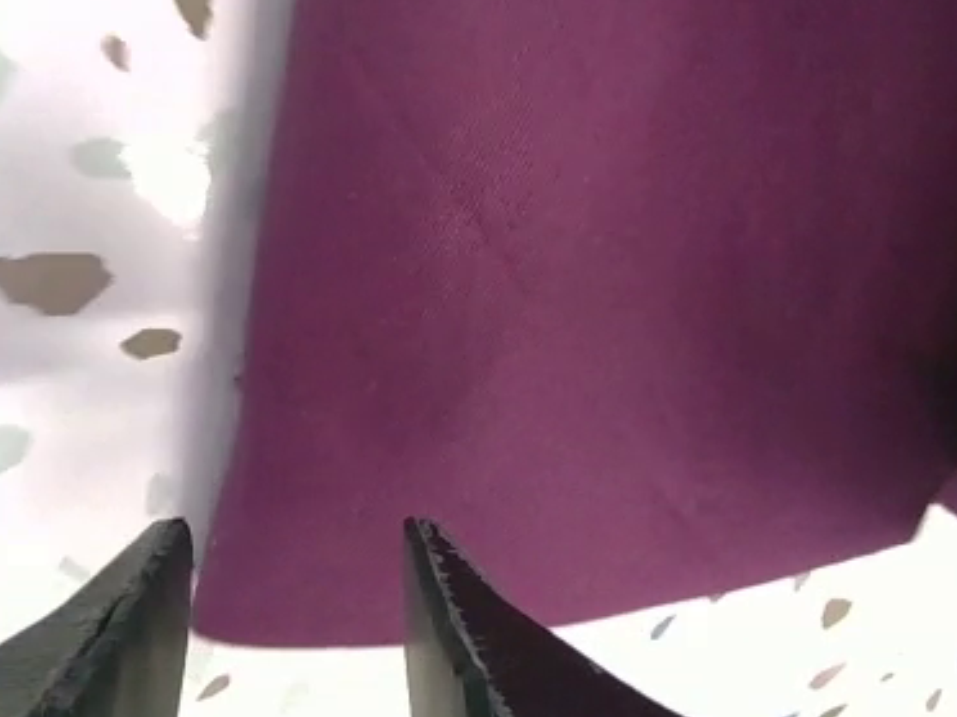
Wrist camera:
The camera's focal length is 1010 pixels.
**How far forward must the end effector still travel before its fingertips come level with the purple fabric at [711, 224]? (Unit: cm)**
7.1 cm.

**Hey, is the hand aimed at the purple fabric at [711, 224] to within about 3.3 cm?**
no

